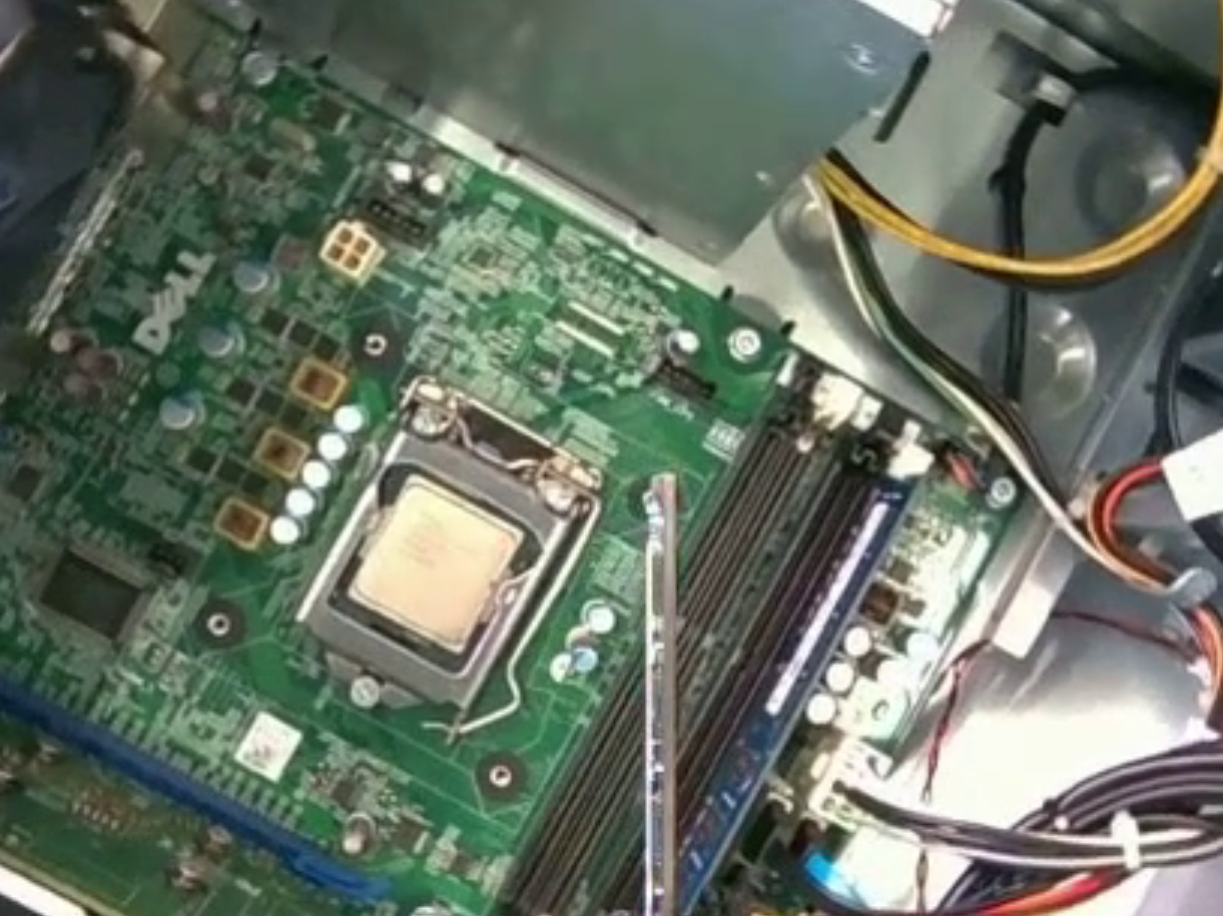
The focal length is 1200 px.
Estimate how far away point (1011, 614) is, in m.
0.297
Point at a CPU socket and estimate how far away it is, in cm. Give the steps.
Position in the image: (467, 521)
Edges: (379, 681), (516, 426)
Apparent size = sqrt((516 - 379)**2 + (681 - 426)**2) = 289 px
True size ~ 6.7 cm
Distance = focal length * true size / apparent size = 1200 * 6.7 / 289 = 27.8 cm
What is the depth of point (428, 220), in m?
0.281
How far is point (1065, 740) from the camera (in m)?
0.310
